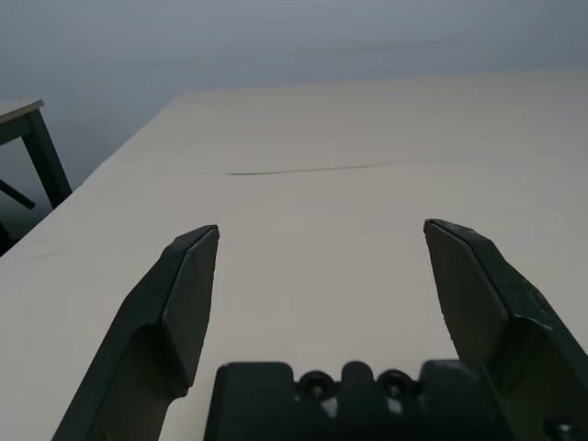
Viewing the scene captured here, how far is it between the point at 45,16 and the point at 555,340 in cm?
117.8

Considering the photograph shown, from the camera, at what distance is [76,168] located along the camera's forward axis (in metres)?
1.11

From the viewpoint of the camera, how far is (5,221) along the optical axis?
1.49 m

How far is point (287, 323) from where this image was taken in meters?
0.23

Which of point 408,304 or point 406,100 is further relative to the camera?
point 406,100

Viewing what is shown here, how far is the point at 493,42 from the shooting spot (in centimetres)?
79.9

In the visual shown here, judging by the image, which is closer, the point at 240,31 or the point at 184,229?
the point at 184,229

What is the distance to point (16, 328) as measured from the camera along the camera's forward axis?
0.23 metres

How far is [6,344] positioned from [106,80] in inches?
36.03

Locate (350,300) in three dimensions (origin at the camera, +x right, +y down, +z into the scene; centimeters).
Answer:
(3.8, 5.3, 24.5)

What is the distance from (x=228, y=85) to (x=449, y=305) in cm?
90.7

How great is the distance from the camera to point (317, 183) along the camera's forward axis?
1.324ft

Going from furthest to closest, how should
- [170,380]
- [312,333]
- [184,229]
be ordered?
1. [184,229]
2. [312,333]
3. [170,380]

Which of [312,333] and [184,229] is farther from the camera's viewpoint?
[184,229]

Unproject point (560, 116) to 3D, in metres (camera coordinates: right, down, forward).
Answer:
(0.418, -0.168, 0.563)

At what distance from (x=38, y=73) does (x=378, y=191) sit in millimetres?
1040

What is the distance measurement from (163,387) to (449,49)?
0.93 meters

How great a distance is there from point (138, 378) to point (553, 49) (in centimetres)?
103.2

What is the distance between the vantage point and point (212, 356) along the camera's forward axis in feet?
0.69

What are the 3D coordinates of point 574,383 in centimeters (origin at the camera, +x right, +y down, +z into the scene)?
(5.1, 2.9, 6.5)

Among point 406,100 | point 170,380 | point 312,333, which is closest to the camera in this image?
point 170,380

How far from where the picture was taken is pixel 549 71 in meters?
0.84

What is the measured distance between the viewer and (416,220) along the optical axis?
328 millimetres
